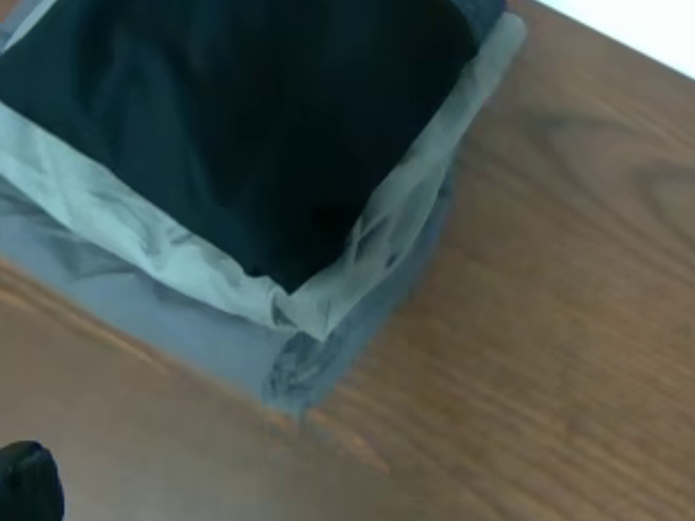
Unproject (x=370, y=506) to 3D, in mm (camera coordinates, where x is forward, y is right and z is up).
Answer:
(433, 14, -139)

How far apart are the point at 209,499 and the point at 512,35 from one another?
0.33m

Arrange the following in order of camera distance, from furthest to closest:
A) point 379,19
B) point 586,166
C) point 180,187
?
point 586,166 → point 379,19 → point 180,187

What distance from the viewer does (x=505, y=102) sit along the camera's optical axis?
515 millimetres

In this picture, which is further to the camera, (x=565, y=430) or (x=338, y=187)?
(x=565, y=430)

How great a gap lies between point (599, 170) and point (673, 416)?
17.2cm

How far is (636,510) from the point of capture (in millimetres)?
451

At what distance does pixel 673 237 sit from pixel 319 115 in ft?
0.89

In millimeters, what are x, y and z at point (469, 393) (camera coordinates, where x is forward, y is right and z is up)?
(457, 76, -81)

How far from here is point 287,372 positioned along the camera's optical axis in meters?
0.42

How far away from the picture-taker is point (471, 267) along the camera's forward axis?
479 mm

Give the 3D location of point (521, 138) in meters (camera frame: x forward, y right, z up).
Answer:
(0.510, 0.123, 0.085)

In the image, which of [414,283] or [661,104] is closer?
[414,283]

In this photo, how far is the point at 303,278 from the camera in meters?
0.38

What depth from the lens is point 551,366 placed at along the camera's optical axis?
18.44 inches

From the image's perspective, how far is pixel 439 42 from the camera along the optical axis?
422mm

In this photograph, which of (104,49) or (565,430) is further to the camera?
(565,430)

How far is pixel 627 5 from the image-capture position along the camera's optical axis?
50.8 centimetres

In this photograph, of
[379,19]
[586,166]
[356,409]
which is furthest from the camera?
[586,166]

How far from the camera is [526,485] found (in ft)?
1.47

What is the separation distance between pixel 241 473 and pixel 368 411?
0.258 feet

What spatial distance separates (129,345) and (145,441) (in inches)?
2.15

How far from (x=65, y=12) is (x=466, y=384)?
30.7 centimetres
